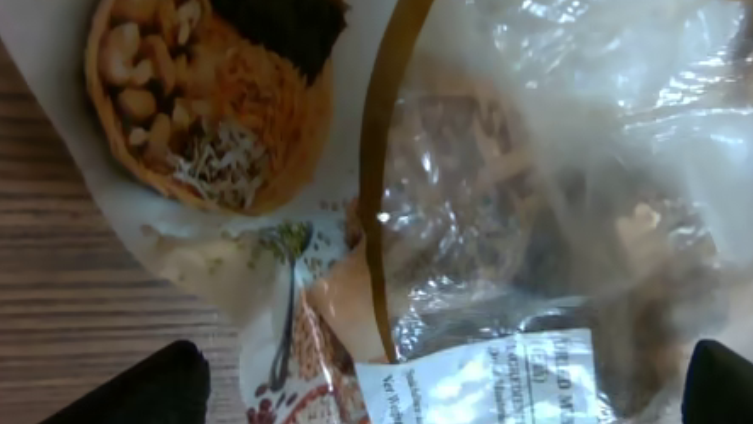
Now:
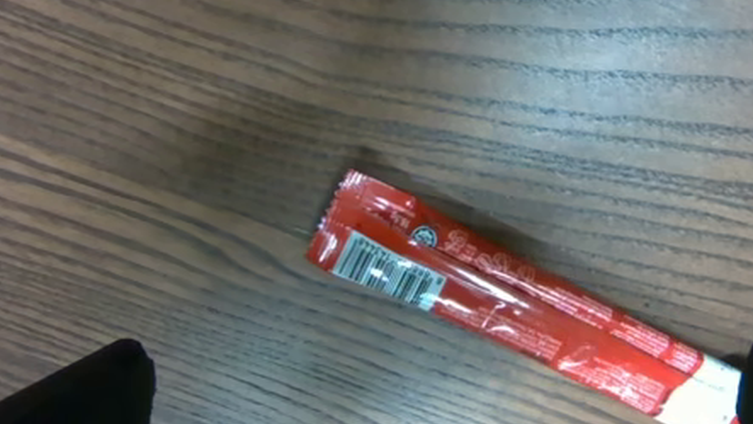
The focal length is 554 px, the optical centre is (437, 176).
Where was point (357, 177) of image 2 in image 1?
out of view
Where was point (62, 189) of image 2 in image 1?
out of view
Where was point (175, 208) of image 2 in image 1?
out of view
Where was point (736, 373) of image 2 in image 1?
on the gripper
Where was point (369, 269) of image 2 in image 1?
out of view
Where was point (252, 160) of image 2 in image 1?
out of view
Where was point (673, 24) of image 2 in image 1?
out of view
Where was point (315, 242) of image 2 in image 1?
out of view
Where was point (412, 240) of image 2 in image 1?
out of view
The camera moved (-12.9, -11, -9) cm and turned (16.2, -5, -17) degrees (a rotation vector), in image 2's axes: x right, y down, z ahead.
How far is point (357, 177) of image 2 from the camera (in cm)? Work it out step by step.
Same point in image 1: out of view, so can't triangulate
Estimated depth ≈ 16.8 cm
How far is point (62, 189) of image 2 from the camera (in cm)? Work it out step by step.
Same point in image 1: out of view, so can't triangulate
Estimated depth ≈ 17.4 cm
